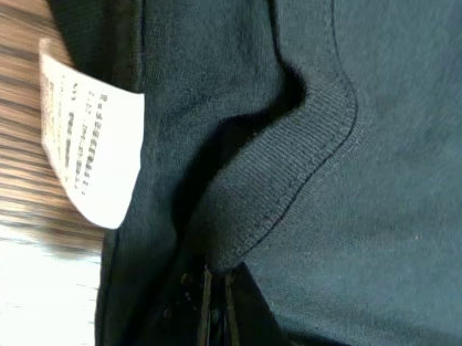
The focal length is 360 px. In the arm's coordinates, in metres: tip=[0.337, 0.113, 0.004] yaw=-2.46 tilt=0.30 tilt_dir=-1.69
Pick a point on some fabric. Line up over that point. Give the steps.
Fabric: at (348, 73)
Going straight down, the gripper lands at: (204, 243)
Offset right in the picture ~ 0.048 m
Offset up in the picture ~ 0.051 m
Picture right, in the arm's axes = (cos(yaw), sin(yaw)) = (cos(-2.46), sin(-2.46)) = (-0.777, -0.630)
Picture up, in the arm's axes = (-sin(yaw), cos(yaw)) = (0.630, -0.777)
Move = offset right * picture right + offset up * picture up = 0.048 * (-0.777, -0.630) + 0.051 * (0.630, -0.777) = (-0.005, -0.070) m
Target = tip + move = (0.337, 0.113) + (-0.005, -0.070) = (0.332, 0.043) m
Distance to move = sqrt((-0.005)**2 + (-0.070)**2) = 0.070 m
Lined up before the move (within 0.02 m)? 0.070 >= 0.02, so no
